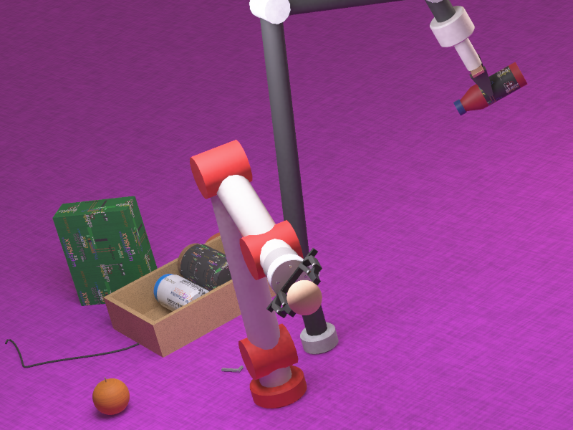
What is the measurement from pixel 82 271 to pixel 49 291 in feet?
0.567

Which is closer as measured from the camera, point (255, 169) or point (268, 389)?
point (268, 389)

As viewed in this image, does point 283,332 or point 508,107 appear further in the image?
point 508,107

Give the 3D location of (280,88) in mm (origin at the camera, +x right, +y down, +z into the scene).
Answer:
(-11, -228, 3885)

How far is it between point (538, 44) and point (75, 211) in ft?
4.356

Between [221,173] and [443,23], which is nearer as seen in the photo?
[221,173]

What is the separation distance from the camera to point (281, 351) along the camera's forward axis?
3.914 metres

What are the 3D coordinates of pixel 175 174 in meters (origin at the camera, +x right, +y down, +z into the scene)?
(-0.258, -0.094, 4.994)

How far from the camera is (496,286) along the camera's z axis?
4.150 m

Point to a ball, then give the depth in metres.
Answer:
[304,297], 3.472 metres

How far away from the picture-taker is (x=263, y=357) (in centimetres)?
390.6

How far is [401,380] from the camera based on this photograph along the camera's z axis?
154.47 inches

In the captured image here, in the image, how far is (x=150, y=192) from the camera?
16.205ft

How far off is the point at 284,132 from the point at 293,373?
1.462 ft

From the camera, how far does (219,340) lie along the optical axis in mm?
4231

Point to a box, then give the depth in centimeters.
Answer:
(104,246), 442.1 centimeters

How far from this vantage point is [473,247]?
4.313 m

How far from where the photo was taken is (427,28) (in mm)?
5414

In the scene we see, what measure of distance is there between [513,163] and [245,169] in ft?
3.464
